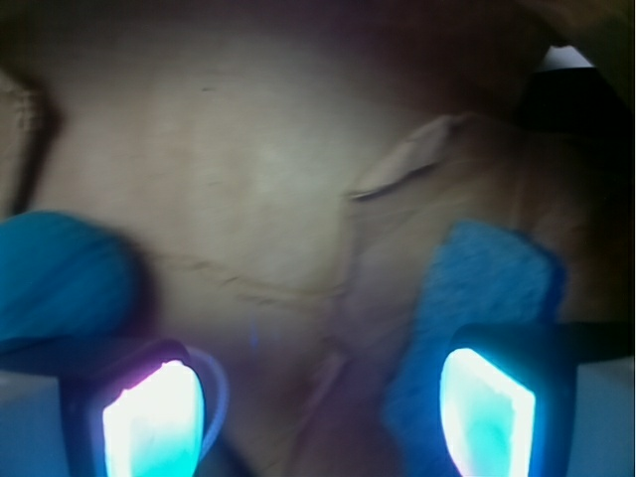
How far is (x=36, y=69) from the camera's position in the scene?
9.9 cm

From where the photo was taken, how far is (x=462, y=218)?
9.7cm

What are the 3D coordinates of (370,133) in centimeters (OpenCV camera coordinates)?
(2.1, -3.3, 10.0)

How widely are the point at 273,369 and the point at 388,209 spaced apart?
0.062 metres

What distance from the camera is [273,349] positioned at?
105mm

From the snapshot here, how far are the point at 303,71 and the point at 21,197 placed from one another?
0.331 feet

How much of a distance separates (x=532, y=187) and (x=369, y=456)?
0.316ft

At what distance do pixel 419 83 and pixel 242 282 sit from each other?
0.267ft

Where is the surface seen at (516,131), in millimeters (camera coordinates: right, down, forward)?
(63, -33, 93)

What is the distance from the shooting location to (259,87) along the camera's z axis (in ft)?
0.328

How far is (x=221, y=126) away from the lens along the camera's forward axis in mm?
101

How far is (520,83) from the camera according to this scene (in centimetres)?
9.1

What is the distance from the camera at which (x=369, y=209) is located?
10.1 cm

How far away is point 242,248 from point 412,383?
66mm

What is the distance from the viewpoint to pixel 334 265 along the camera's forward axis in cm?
10.3

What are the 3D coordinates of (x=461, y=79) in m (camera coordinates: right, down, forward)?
(0.047, -0.048, 0.094)

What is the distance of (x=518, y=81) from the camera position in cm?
9.1
